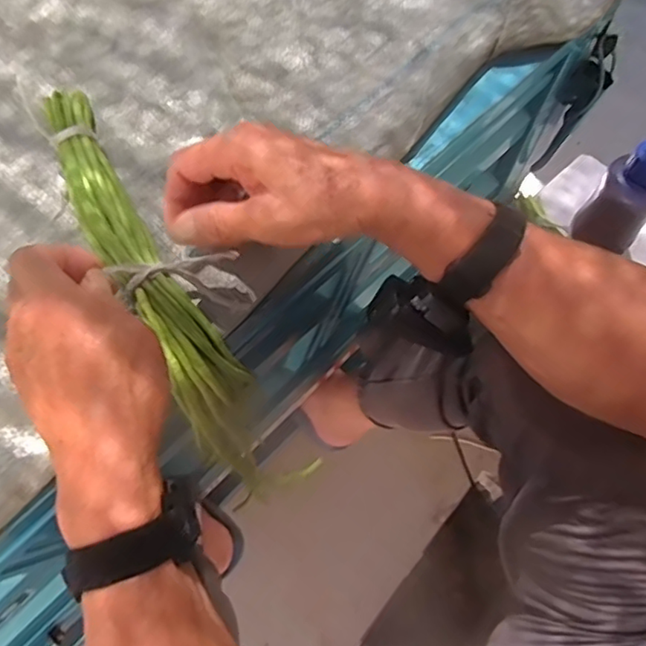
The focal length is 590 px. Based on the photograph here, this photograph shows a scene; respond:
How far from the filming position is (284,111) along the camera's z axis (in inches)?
19.13

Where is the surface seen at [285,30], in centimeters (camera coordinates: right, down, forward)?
(-3.3, -25.9, 52.4)

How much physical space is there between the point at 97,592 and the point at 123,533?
2.9 centimetres

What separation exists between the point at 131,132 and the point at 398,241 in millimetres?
254

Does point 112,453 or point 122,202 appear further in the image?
point 122,202

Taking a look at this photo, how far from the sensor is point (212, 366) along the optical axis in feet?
1.327

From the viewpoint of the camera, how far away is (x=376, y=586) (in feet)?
3.451

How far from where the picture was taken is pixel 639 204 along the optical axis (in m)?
0.801

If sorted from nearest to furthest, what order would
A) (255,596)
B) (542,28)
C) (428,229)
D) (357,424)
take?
(428,229) < (542,28) < (357,424) < (255,596)

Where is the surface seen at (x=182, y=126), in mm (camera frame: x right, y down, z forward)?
(-114, -160, 483)

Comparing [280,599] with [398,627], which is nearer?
[398,627]

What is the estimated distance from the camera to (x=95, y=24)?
524 millimetres

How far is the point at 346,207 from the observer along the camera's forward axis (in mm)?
339

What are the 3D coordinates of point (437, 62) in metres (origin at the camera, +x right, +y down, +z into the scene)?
(0.098, -0.224, 0.506)

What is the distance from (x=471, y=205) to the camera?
34.6 cm

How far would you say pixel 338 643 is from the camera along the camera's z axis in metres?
1.077

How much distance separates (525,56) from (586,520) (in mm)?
403

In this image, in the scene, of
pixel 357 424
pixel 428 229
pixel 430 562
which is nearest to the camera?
pixel 428 229

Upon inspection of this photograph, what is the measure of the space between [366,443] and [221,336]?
51.2cm

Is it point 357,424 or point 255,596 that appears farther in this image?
point 255,596

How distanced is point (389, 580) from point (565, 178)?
0.758 m

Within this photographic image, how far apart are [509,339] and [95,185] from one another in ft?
1.002

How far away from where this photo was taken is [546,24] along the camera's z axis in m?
0.528
